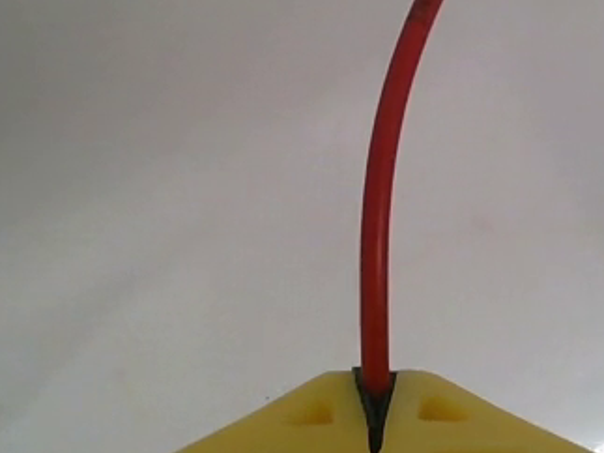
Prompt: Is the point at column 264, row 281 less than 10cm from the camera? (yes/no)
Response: no

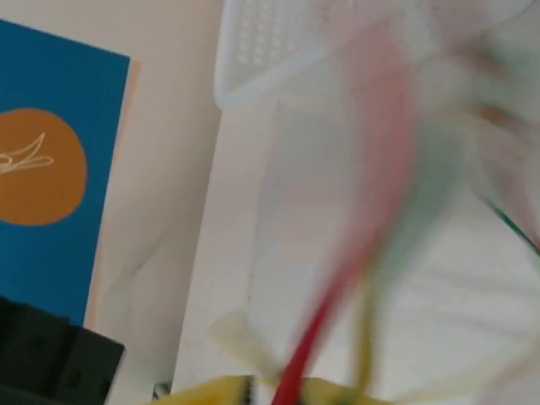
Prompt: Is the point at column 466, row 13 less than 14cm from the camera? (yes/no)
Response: no

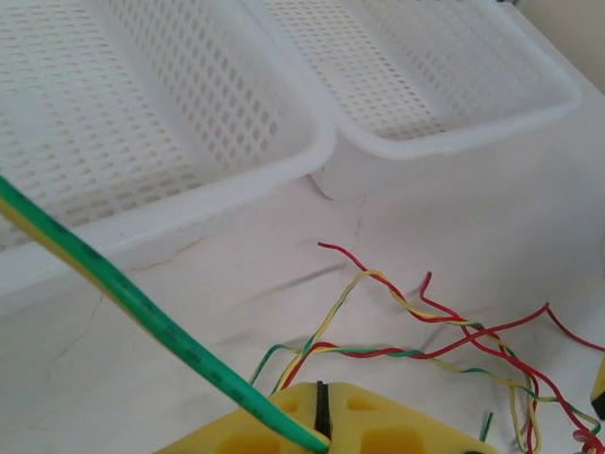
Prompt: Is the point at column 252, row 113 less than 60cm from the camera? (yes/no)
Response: yes

